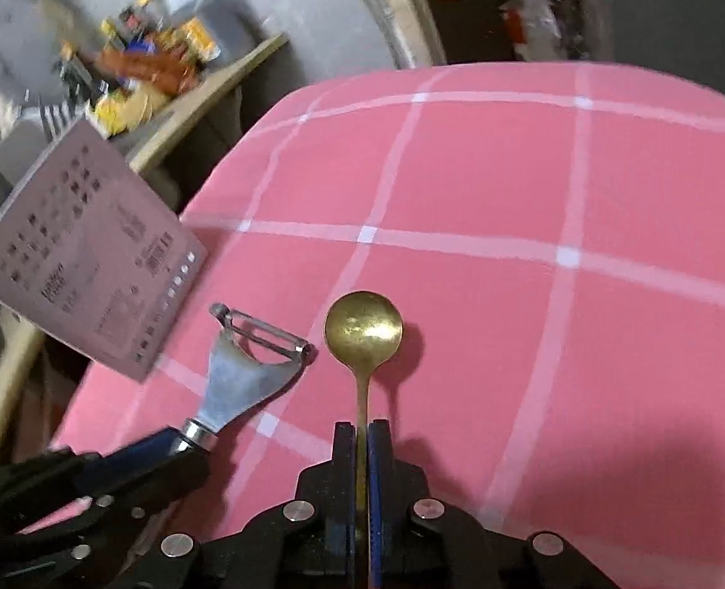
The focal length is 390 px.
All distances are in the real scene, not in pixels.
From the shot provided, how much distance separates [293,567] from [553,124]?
239 millimetres

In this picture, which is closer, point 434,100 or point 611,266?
point 611,266

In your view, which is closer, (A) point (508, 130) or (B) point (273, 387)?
(B) point (273, 387)

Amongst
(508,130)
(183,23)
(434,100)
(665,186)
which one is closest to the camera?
(665,186)

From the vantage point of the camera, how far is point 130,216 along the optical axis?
188mm

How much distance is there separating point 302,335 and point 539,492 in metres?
0.128

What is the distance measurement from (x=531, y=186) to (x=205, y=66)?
714 mm

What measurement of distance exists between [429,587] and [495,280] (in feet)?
0.443

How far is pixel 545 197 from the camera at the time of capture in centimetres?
17.9

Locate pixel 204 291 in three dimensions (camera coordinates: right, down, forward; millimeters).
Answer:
(-102, -3, 238)

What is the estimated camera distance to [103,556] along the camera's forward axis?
0.302 ft

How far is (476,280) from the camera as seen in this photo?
0.172m

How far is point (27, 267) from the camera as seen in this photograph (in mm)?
136

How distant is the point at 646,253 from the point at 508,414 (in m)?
0.100

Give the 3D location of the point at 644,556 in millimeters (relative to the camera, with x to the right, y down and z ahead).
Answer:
(97, 85, 82)

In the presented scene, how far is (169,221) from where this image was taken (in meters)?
0.214

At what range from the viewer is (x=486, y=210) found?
0.625 ft

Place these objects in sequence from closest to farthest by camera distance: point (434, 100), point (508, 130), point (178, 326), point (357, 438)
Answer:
point (357, 438) < point (508, 130) < point (178, 326) < point (434, 100)

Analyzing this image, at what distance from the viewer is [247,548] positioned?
0.058 metres

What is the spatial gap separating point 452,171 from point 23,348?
562 millimetres

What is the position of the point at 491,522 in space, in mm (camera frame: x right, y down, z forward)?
(45, 77, 112)

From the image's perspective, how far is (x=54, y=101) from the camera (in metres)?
0.640

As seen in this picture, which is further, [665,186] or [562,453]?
[665,186]
